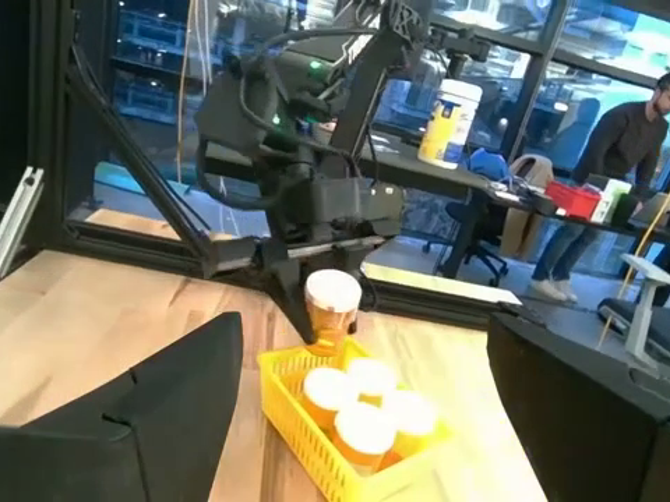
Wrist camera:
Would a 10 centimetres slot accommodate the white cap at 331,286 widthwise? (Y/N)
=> Y
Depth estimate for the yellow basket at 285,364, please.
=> approximately 40.8 centimetres
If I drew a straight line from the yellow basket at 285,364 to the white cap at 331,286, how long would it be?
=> approximately 8.8 centimetres
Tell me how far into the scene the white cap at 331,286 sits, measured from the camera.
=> approximately 38.1 centimetres
